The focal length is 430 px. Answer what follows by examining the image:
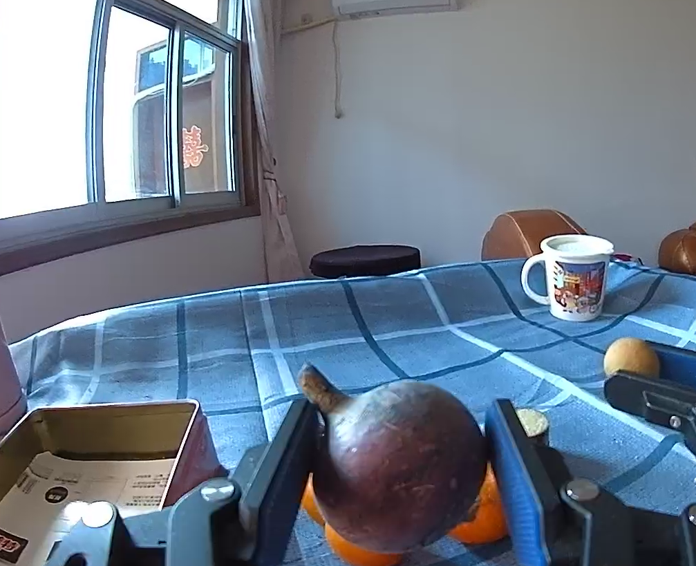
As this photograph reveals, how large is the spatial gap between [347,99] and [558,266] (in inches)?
92.59

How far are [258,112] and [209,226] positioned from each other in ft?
2.589

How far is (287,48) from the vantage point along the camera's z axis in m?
2.519

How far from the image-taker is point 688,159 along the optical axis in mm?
2024

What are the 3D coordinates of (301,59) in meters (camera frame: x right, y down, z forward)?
(-0.342, -1.474, 2.519)

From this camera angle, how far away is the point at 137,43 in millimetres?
1476

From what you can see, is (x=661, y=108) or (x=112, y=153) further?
(x=661, y=108)

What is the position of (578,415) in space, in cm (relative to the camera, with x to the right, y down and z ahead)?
(17.0, 9.9, 27.0)

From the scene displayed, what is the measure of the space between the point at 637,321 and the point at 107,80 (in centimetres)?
182.1

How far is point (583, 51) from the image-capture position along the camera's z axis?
6.805 ft

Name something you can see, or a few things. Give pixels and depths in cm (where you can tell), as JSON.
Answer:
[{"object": "counter", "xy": [379, 312], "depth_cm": 50.4}, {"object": "open metal tin", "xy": [66, 492], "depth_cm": 21.7}, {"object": "bright sliding window", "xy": [101, 91]}, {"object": "dark purple round stemmed fruit", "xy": [403, 467], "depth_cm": 8.9}]

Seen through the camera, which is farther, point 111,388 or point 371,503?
point 111,388

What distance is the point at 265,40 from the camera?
6.988 ft

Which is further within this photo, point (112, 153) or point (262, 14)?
point (262, 14)

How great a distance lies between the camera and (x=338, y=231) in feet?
8.840

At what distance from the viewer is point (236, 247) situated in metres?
2.236

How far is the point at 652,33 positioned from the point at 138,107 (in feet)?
10.008

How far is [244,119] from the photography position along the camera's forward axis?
7.613ft
